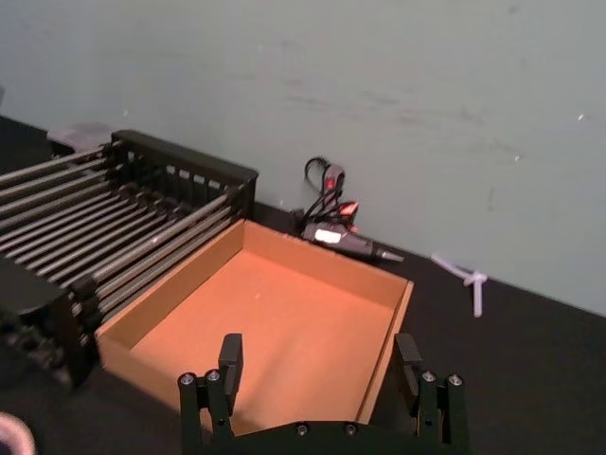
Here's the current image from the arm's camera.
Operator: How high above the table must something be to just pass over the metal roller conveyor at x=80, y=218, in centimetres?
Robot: 1.5 centimetres
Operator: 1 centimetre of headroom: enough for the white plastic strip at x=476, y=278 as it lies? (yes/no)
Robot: no
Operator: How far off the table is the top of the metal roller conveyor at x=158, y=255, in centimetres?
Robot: 6.3 centimetres
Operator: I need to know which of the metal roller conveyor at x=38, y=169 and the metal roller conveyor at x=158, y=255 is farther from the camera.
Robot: the metal roller conveyor at x=38, y=169
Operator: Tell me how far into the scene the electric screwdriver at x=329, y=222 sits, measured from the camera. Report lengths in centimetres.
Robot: 45.3 centimetres
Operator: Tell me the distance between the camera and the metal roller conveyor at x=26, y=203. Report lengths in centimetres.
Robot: 39.7 centimetres
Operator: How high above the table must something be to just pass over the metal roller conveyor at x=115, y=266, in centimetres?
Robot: 7.8 centimetres
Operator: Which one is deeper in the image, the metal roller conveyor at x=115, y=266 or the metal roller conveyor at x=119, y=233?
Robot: the metal roller conveyor at x=119, y=233
